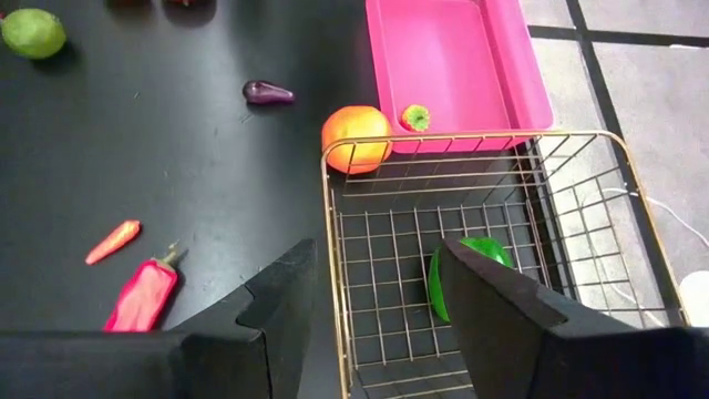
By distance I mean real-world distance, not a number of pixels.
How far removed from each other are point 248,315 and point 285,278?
0.63 inches

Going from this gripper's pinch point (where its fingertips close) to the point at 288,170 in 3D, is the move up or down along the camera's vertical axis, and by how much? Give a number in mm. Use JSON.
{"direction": "up", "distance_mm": 49}

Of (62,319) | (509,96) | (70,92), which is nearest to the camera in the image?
(62,319)

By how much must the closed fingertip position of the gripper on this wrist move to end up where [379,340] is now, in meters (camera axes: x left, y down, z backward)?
(-0.016, 0.126, -0.254)

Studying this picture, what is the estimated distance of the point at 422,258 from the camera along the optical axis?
394mm

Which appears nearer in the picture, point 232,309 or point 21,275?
point 232,309

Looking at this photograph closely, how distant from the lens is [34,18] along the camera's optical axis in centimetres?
36.6

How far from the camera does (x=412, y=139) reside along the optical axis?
0.969ft

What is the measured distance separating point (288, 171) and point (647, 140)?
1.789m

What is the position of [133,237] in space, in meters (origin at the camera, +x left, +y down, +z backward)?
(0.217, 0.040, -0.356)

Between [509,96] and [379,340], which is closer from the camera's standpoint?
[379,340]

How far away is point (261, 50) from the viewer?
0.446m

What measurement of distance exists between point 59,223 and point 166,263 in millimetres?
113

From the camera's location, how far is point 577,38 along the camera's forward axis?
1.678 m

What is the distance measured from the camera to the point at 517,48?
1.463 feet

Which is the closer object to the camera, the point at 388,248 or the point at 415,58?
the point at 388,248

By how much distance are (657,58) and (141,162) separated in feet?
7.384

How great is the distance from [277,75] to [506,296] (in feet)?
1.383

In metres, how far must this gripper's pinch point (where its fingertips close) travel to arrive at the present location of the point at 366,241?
0.285

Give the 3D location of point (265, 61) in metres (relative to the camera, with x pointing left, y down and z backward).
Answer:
(0.107, -0.166, -0.442)

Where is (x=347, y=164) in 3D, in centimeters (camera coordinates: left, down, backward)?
(0.5, -3.3, -36.7)

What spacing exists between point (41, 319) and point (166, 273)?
0.396 feet

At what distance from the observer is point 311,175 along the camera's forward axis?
40.6cm

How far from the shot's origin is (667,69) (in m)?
1.708

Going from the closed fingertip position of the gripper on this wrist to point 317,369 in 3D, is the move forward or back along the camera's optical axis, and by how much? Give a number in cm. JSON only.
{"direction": "forward", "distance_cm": 23.8}

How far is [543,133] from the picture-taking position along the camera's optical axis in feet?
1.036

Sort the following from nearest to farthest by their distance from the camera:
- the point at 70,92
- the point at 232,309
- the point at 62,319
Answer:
the point at 232,309 < the point at 62,319 < the point at 70,92
